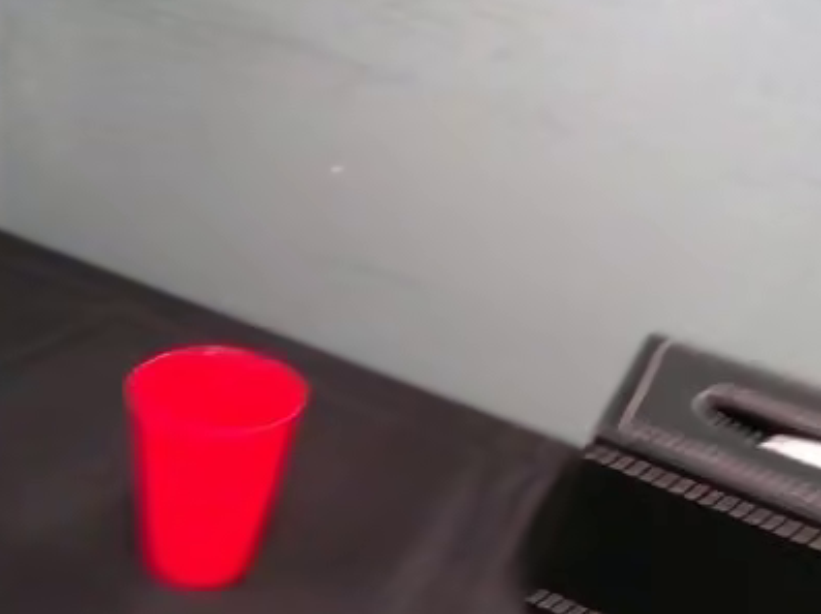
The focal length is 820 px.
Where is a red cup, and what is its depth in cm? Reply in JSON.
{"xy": [207, 466], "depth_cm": 28.7}
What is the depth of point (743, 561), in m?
0.29
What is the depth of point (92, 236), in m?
0.96
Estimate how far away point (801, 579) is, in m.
0.28
